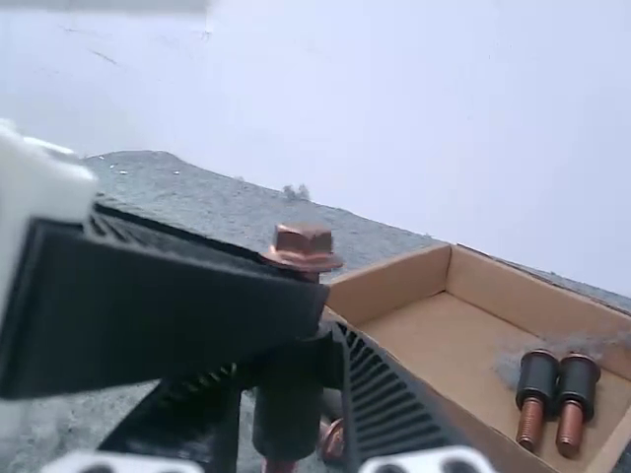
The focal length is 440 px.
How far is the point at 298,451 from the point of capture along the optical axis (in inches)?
4.96

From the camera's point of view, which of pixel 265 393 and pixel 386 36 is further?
pixel 386 36

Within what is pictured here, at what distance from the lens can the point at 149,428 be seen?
7.9 cm

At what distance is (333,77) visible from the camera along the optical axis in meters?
0.488

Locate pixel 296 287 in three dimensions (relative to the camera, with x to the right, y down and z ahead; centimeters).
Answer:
(-0.7, 1.2, 10.6)

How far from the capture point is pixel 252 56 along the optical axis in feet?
1.792

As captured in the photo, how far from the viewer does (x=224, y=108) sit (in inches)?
23.40

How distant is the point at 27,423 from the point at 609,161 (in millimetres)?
427

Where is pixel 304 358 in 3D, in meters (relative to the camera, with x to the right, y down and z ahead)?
(-0.006, 0.033, 0.120)

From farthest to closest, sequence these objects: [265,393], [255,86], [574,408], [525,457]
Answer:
1. [255,86]
2. [574,408]
3. [525,457]
4. [265,393]

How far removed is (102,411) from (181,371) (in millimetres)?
173

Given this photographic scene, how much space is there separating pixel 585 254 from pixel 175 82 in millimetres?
559

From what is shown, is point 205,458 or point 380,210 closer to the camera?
point 205,458

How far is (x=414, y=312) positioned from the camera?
322 millimetres

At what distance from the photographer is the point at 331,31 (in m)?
0.476

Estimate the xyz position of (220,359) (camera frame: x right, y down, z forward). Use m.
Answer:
(-0.021, 0.024, 0.088)

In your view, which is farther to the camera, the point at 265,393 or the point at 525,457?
the point at 525,457

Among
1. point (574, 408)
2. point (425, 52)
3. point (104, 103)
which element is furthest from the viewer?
point (104, 103)

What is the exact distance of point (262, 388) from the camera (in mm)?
121

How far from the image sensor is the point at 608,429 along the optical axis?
231 mm

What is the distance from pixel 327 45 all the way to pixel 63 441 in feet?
1.412

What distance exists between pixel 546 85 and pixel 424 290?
0.666 ft

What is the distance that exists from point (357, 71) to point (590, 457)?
39.2 centimetres
